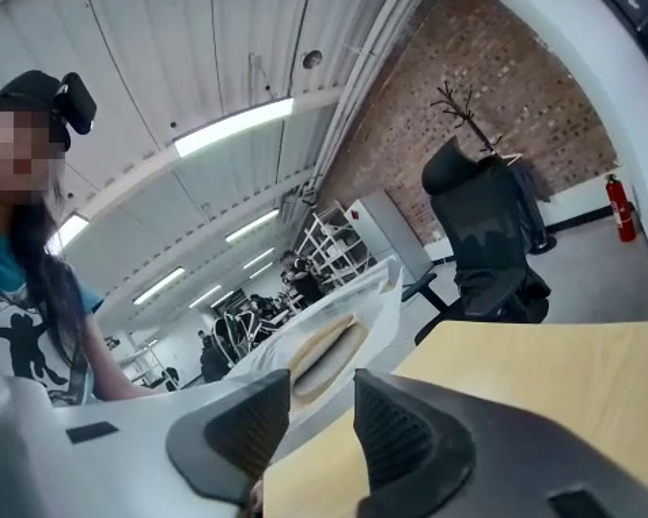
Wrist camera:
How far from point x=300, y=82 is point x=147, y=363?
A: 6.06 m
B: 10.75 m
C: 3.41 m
A: 6.06 m
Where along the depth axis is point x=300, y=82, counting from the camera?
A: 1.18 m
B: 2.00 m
B: 2.00 m
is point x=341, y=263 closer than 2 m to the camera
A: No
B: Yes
A: No
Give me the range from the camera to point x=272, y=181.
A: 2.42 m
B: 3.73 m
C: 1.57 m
B: 3.73 m
